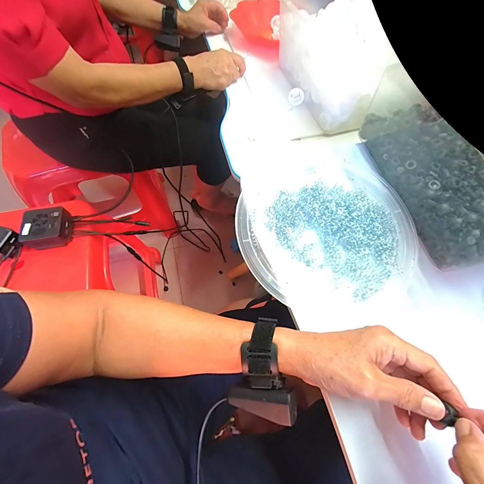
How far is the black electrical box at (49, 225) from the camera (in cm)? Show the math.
Edges: (20, 227), (74, 227)
Physical size ~ 11.7 cm
Size in pixels = 74 - 20 = 54 px
Focal length ~ 250 px
Distance = focal length * physical size / size in pixels = 250 * 11.7 / 54 = 54.2 cm
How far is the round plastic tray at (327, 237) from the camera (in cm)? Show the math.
Edges: (235, 227), (415, 227)
Physical size ~ 24.4 cm
Size in pixels = 415 - 235 = 180 px
Distance = focal length * physical size / size in pixels = 250 * 24.4 / 180 = 33.9 cm
